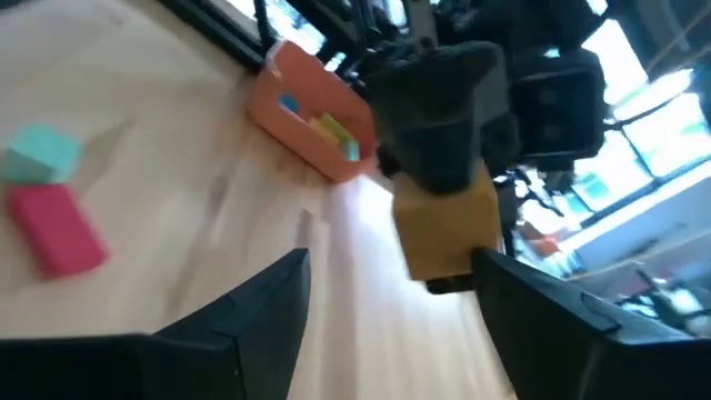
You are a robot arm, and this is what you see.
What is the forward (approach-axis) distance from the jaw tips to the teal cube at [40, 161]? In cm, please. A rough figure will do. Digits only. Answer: 12
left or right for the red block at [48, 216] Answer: left
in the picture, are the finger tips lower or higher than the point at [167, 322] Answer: higher
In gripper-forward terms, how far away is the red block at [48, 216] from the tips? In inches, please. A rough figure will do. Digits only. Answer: 4
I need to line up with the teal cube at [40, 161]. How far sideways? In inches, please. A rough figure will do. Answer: left by 8
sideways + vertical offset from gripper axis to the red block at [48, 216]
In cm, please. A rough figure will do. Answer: left by 21; down by 3
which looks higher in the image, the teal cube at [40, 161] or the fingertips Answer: the teal cube at [40, 161]
